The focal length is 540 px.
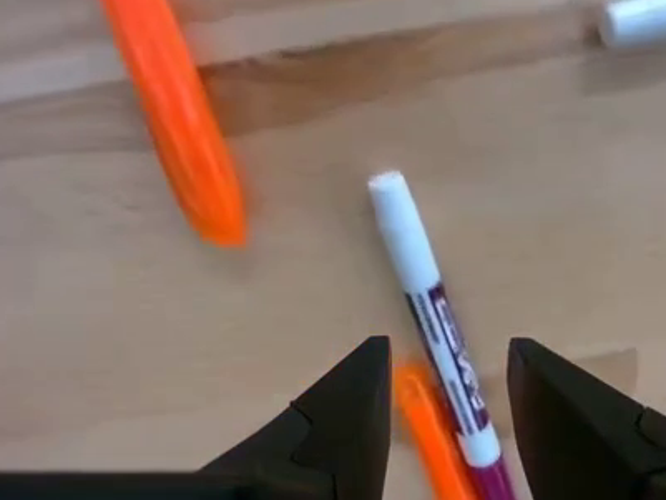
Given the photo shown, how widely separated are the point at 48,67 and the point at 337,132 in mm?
61

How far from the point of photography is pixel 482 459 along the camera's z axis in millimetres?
155

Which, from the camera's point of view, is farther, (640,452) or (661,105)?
(661,105)

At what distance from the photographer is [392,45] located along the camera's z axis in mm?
116

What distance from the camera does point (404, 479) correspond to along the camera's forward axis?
6.85 inches

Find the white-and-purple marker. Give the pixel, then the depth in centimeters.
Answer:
(439, 333), 13.8 centimeters

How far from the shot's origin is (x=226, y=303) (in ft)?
0.48

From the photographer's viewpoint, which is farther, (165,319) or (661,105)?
(165,319)

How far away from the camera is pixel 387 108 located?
0.399 ft

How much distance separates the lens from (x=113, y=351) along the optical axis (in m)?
0.15

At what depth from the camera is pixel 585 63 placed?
0.375 ft

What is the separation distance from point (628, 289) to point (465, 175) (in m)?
0.06

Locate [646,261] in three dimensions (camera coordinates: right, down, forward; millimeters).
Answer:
(85, 3, 135)

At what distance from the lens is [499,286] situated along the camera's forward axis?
0.14 meters

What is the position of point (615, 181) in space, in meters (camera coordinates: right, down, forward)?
(0.070, -0.017, 0.126)

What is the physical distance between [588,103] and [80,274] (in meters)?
0.13

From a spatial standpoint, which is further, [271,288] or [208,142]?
[271,288]

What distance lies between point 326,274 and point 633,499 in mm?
95
